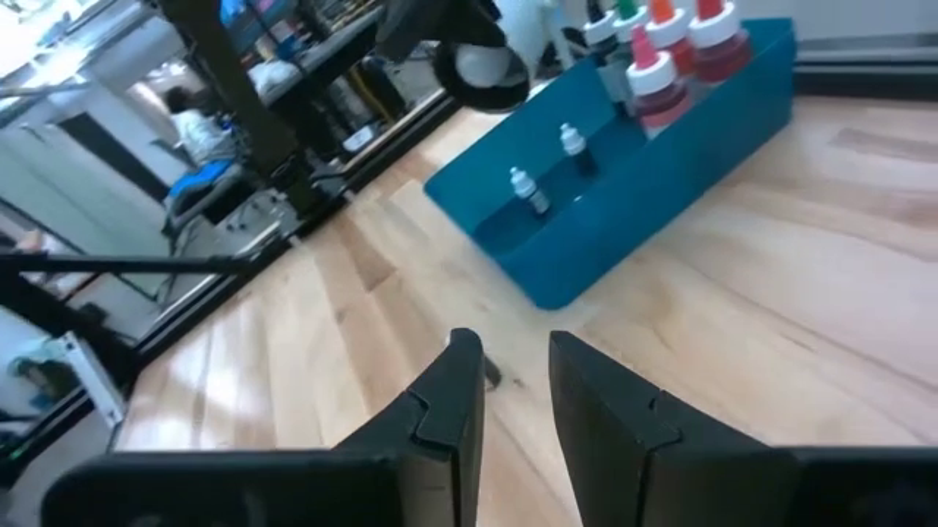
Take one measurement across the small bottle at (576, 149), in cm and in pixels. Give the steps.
Physical size ≈ 5.0 cm
Edges: (564, 125), (590, 174)
Size in the image = √((590 − 564)² + (174 − 125)²) = 55 px
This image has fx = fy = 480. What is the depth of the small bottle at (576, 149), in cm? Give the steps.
Depth = focal length × physical size / size in the image = 480 × 5.0 / 55 = 43.6 cm
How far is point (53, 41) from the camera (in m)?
3.73
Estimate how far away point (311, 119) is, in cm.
123.7
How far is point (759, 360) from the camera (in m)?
0.23
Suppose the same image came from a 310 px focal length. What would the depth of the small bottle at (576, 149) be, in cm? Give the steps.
Depth = focal length × physical size / size in the image = 310 × 5.0 / 55 = 28.2 cm
